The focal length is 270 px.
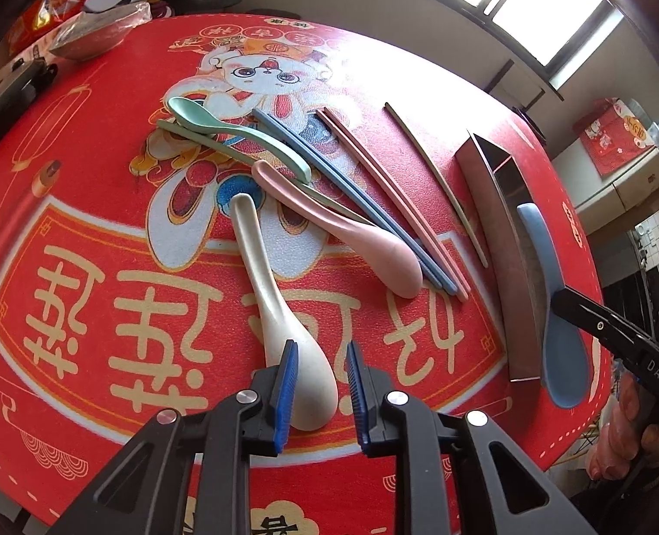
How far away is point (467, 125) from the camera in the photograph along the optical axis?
1.144ft

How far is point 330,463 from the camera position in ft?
0.417

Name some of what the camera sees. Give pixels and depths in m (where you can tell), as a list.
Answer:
- pink spoon [353,233]: 0.176 m
- blue spoon [557,329]
- olive chopstick [440,177]: 0.247 m
- cream spoon [275,303]: 0.147 m
- green spoon [236,130]: 0.174 m

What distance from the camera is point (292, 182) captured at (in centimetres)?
18.8

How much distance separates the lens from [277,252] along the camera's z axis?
16.8 centimetres

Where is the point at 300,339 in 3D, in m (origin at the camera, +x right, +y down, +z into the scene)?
(-0.016, 0.038, 0.139)

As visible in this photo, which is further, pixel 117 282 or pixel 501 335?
pixel 501 335

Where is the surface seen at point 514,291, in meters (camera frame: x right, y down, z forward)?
(0.167, 0.020, 0.199)

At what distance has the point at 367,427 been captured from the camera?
6.9cm

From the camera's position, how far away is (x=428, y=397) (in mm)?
161

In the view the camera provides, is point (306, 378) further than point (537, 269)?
No

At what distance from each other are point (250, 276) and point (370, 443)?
116 mm

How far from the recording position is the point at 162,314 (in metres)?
0.131

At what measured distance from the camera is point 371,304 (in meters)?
0.174

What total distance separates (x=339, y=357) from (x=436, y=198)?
0.578 feet

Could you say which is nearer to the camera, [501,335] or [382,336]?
[382,336]

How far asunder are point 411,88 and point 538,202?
0.281 metres
